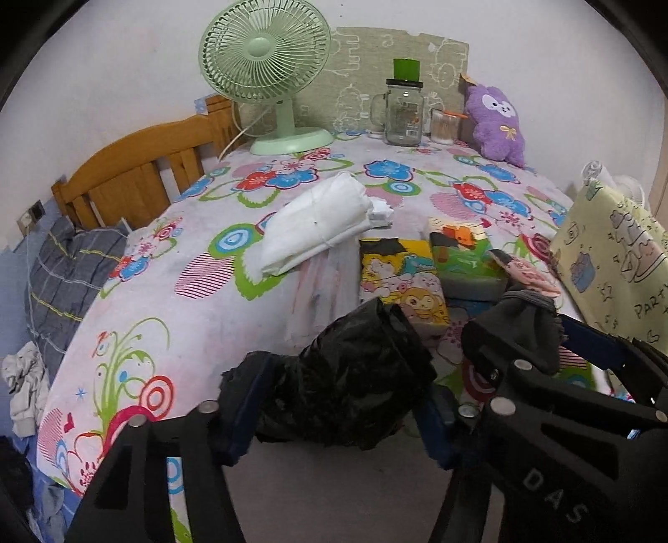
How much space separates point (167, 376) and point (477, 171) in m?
0.483

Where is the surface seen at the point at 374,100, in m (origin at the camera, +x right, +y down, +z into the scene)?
(0.087, -0.443, 0.473)

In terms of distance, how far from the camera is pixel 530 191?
31.2 cm

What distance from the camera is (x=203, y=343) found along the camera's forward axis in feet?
0.486

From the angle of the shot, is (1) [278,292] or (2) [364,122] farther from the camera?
(2) [364,122]

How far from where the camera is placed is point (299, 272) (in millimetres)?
189

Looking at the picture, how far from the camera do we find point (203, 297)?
6.93 inches

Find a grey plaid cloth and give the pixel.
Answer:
(71, 271)

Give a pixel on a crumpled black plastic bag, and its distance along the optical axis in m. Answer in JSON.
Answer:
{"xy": [346, 376], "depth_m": 0.083}

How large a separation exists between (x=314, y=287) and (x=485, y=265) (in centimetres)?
11.8

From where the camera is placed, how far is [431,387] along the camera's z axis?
0.275 ft

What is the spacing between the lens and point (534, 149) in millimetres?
487

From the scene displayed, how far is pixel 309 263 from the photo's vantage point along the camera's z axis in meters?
0.174

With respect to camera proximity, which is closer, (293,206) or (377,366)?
(377,366)

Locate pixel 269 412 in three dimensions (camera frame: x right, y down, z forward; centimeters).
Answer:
(-2.8, 4.9, 9.5)

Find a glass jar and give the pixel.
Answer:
(402, 113)

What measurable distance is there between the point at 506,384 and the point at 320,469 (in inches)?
3.44

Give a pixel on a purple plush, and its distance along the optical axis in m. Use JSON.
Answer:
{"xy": [497, 120], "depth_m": 0.374}

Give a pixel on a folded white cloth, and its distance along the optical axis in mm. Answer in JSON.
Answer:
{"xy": [321, 222], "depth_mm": 172}

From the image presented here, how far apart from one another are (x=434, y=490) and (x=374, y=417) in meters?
0.059

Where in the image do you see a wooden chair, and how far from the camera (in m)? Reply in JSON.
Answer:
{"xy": [137, 175], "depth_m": 0.549}

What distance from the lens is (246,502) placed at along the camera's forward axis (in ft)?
0.276

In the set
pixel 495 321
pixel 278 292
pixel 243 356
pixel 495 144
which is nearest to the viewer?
pixel 495 321
